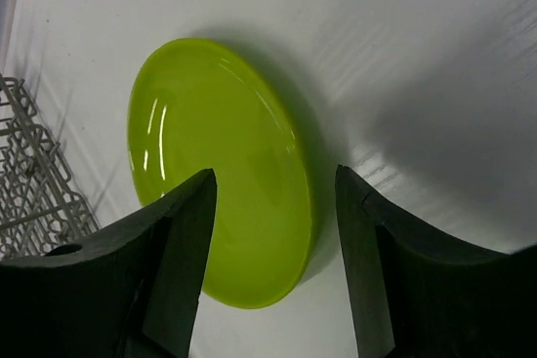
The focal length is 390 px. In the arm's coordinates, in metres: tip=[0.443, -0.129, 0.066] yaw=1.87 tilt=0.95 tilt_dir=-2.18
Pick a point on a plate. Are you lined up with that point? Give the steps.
Plate: at (203, 109)
Going straight down, the gripper lands at: (330, 157)
Offset right in the image ≈ -0.083 m
Offset up in the image ≈ 0.016 m
Image right, in the arm's axes = (cos(yaw), sin(yaw)) = (cos(1.87), sin(1.87)) = (-0.295, 0.956)
Image up, in the arm's axes = (-sin(yaw), cos(yaw)) = (-0.956, -0.295)
Move = offset right · image right + offset up · image up = -0.083 · (-0.295, 0.956) + 0.016 · (-0.956, -0.295) = (0.009, -0.084) m
Target = tip + move = (0.443, -0.129) + (0.009, -0.084) = (0.452, -0.213) m
Distance to move = √(0.009² + (-0.084)²) = 0.084 m
Lined up (within 0.02 m)? 0.084 ≥ 0.02, so no
